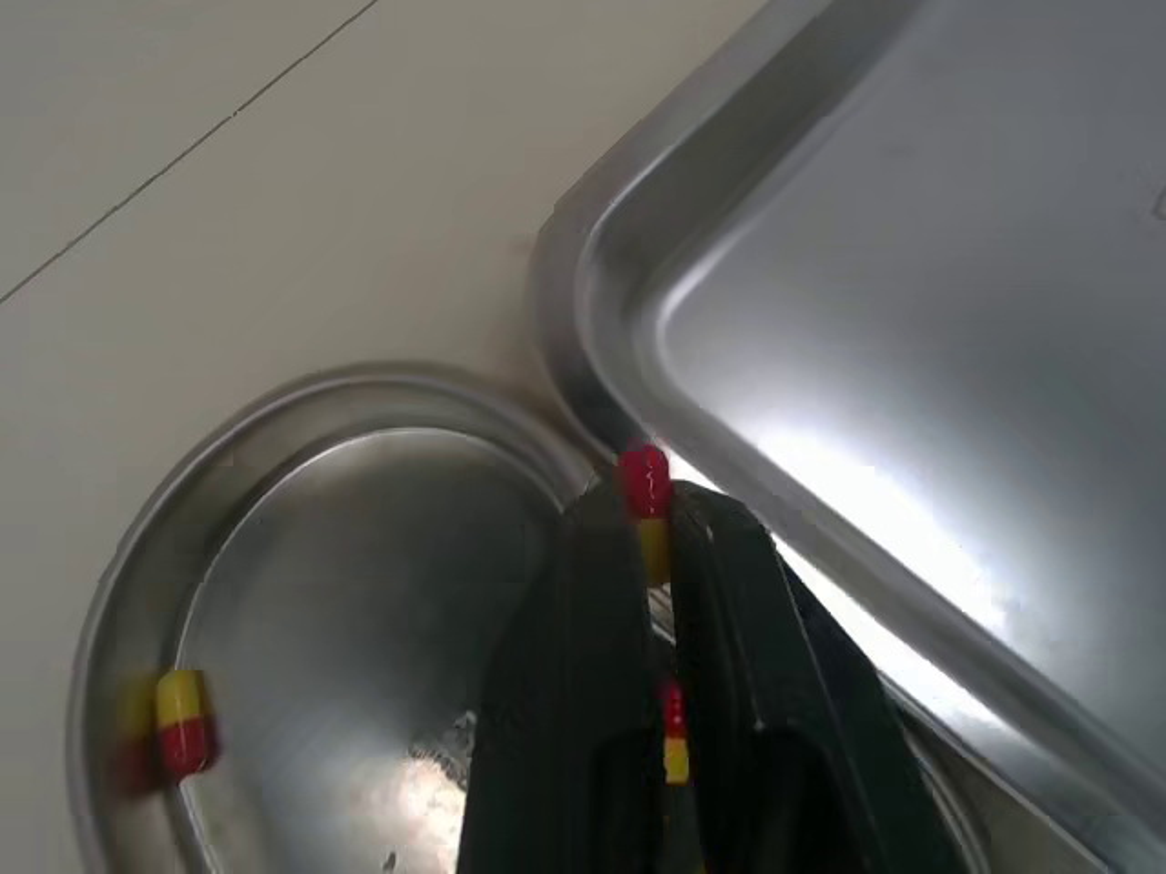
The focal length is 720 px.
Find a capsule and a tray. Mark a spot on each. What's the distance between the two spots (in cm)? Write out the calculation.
Capsule: at (188, 741), depth ≈ 14.2 cm
Tray: at (860, 274), depth ≈ 18.1 cm
Gap in the image plane ≈ 18.2 cm
Depth gap = 18.1 − 14.2 = 3.9 cm
Straight-line distance = √(gap in the image plane² + depth gap²) = √(18.2² + 3.9²) = 18.6 cm
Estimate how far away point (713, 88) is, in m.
0.164
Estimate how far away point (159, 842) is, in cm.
13.5
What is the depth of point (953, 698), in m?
0.123
